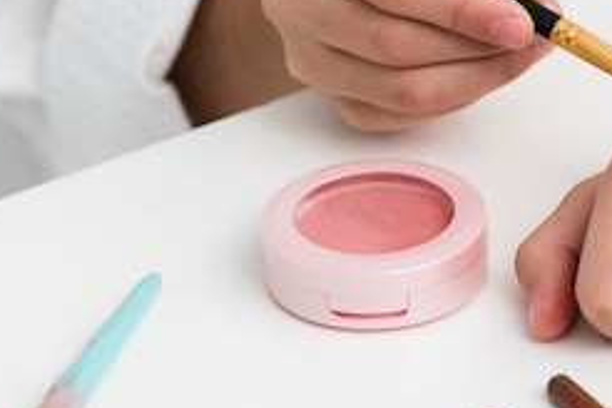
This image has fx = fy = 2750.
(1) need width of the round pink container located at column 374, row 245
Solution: 6.1 cm.
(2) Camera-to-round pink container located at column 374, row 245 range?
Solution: 75.5 cm.
